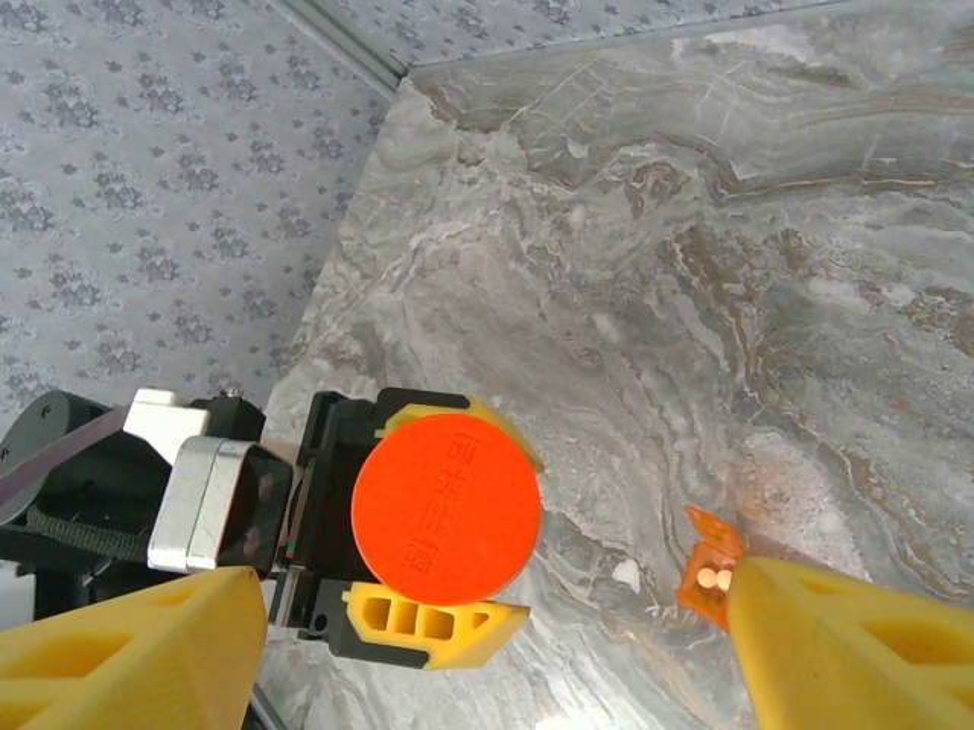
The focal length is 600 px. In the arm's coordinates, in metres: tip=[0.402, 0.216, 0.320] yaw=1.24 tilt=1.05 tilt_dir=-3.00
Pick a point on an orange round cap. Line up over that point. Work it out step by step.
Orange round cap: pixel (445, 498)
Spot straight below the gripper: (852, 619)
Error right in the picture ≈ -0.044 m
Error up in the picture ≈ 0.027 m
Picture right, in the arm's axes = (cos(yaw), sin(yaw)) = (cos(1.24), sin(1.24)) = (0.325, 0.946)
Picture up, in the arm's axes = (-sin(yaw), cos(yaw)) = (-0.946, 0.325)
Move = error right × picture right + error up × picture up = -0.044 × (0.325, 0.946) + 0.027 × (-0.946, 0.325) = (-0.040, -0.033) m
Goal = tip + move = (0.402, 0.216) + (-0.040, -0.033) = (0.362, 0.183) m
Distance to move = √((-0.040)² + (-0.033)²) = 0.052 m
Lined up before moving (within 0.02 m)? 0.052 ≥ 0.02, so no
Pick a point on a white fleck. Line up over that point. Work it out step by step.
White fleck: pixel (627, 571)
Spot straight below the gripper: (852, 619)
Error right in the picture ≈ -0.125 m
Error up in the picture ≈ 0.034 m
Picture right, in the arm's axes = (cos(yaw), sin(yaw)) = (cos(1.24), sin(1.24)) = (0.325, 0.946)
Picture up, in the arm's axes = (-sin(yaw), cos(yaw)) = (-0.946, 0.325)
Move = error right × picture right + error up × picture up = -0.125 × (0.325, 0.946) + 0.034 × (-0.946, 0.325) = (-0.073, -0.107) m
Goal = tip + move = (0.402, 0.216) + (-0.073, -0.107) = (0.329, 0.109) m
Distance to move = √((-0.073)² + (-0.107)²) = 0.130 m
Lined up before moving (within 0.02 m)? 0.130 ≥ 0.02, so no
